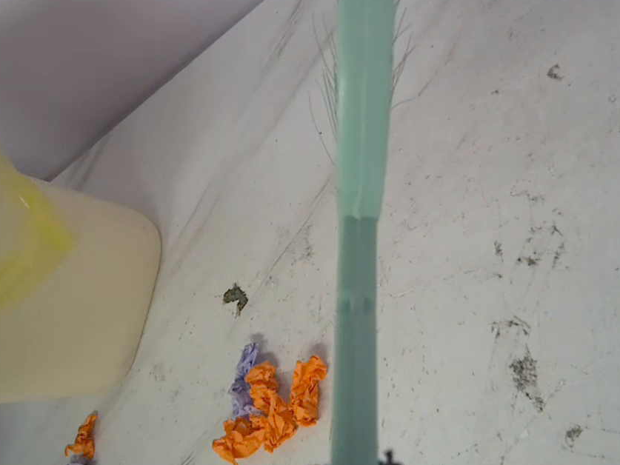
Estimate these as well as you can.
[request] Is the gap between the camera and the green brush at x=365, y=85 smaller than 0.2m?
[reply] yes
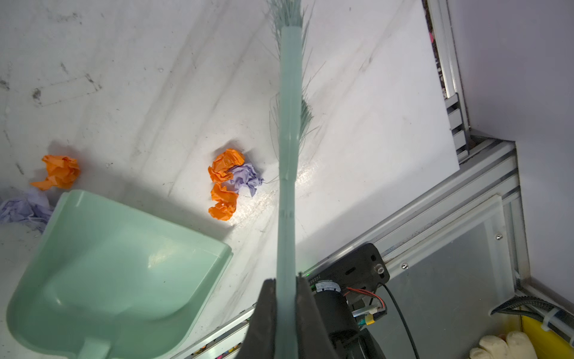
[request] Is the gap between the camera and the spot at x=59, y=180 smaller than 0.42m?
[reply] yes
